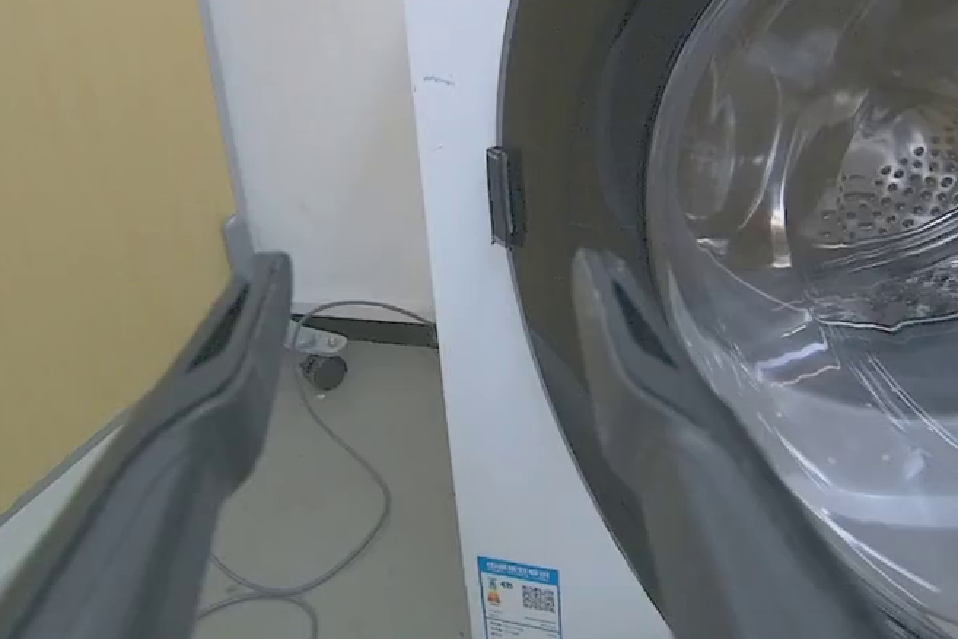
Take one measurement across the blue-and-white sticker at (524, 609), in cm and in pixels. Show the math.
True size ~ 6.7 cm
Opposite edges: (483, 609), (560, 609)
Size in the image = 560 - 483 = 77 px
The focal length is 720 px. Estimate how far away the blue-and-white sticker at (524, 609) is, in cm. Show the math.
Distance = focal length * true size / size in the image = 720 * 6.7 / 77 = 62.6 cm
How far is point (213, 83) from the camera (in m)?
1.12
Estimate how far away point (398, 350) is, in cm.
119.7
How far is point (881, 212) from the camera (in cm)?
43.6
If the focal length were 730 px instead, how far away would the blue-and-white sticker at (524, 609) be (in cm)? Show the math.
Distance = focal length * true size / size in the image = 730 * 6.7 / 77 = 63.5 cm
